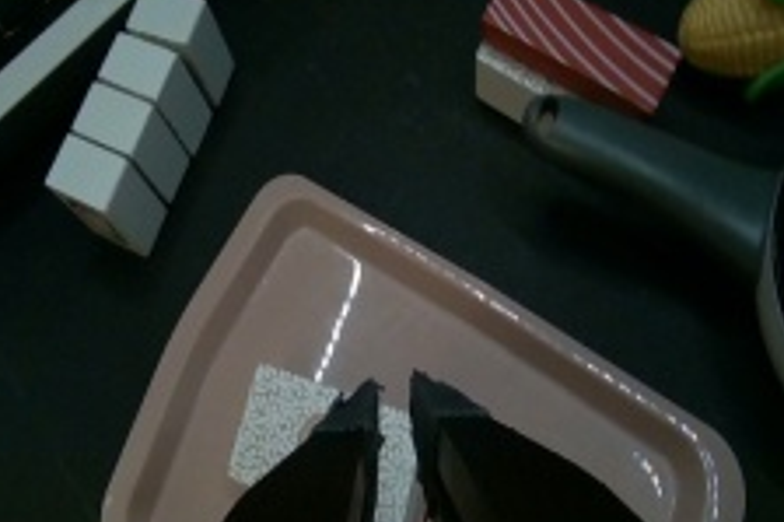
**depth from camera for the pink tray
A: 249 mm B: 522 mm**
A

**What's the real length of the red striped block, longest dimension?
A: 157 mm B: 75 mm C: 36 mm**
B

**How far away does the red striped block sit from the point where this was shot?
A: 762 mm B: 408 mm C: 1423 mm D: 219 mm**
D

